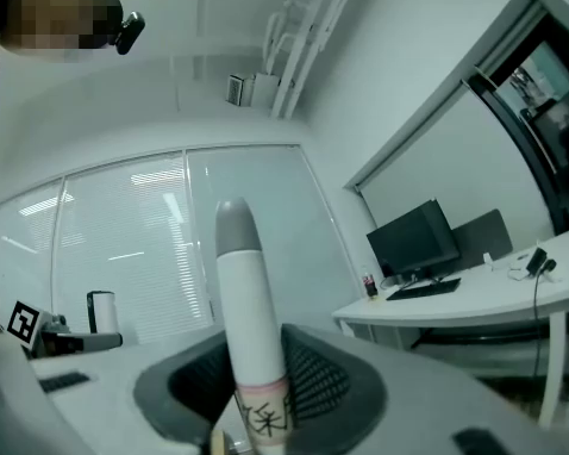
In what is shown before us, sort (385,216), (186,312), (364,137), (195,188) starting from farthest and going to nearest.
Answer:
(385,216) > (364,137) > (195,188) > (186,312)

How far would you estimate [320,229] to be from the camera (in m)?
1.520

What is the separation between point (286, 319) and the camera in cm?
113.5

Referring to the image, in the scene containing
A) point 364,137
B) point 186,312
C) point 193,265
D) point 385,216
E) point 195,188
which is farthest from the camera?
point 385,216

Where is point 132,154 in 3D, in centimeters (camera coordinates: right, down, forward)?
(-127.4, -65.3, 117.8)

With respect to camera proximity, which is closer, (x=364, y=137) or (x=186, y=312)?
(x=186, y=312)

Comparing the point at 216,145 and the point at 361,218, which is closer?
the point at 216,145

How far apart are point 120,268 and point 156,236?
326 mm

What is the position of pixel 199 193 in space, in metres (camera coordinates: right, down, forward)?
(-0.646, -0.267, 1.277)

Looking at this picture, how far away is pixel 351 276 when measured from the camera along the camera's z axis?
1.438 meters

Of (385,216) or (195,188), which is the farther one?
(385,216)

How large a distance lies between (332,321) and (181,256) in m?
1.173

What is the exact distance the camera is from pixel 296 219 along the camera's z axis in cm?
147.5

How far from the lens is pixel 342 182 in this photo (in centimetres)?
176.4

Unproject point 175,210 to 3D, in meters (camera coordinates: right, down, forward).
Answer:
(-0.777, -0.133, 1.155)

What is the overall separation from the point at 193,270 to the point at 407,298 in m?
1.292

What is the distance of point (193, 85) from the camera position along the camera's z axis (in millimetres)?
1774

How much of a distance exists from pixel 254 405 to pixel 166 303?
3.830ft

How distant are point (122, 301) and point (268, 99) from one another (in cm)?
236.6

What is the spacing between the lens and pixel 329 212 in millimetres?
1620

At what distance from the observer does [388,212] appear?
1508 millimetres

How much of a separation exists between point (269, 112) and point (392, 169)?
1.473m

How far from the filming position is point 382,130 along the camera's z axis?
1.245 meters
